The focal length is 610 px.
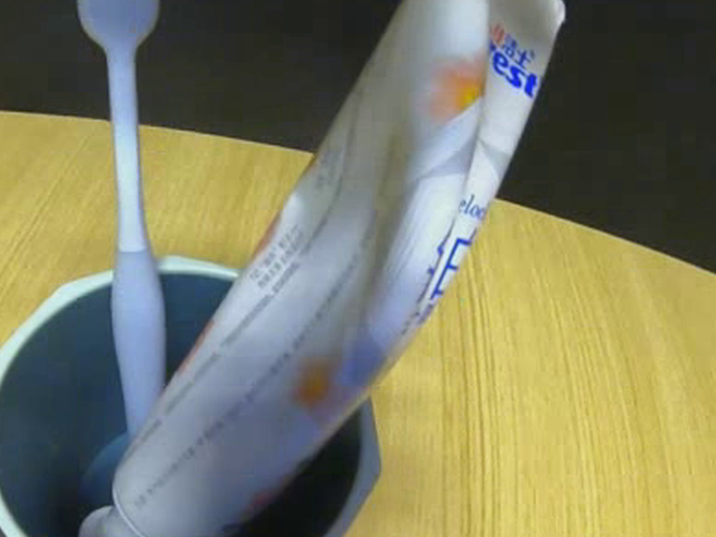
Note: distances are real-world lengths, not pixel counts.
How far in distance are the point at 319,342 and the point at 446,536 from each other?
0.547 ft

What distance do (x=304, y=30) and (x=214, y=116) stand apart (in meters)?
0.10

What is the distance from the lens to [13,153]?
32.7 centimetres

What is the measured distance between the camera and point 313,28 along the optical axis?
30.5cm

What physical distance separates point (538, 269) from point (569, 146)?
0.09 meters

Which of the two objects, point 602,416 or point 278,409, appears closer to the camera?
point 278,409

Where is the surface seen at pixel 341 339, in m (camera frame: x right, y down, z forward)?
(-0.003, 0.013, 0.094)

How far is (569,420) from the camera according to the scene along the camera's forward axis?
279mm

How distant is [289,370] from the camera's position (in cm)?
9.7

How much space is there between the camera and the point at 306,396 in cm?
9.7

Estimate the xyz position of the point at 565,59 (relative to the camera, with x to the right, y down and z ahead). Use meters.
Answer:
(0.124, -0.132, 0.296)

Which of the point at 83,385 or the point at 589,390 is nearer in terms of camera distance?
the point at 83,385

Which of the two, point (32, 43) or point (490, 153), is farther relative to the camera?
point (32, 43)

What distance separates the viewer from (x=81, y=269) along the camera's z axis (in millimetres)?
267

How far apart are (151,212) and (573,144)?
25.9cm

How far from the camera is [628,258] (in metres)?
0.40

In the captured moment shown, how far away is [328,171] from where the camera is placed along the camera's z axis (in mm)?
103

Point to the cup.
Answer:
[39,436]
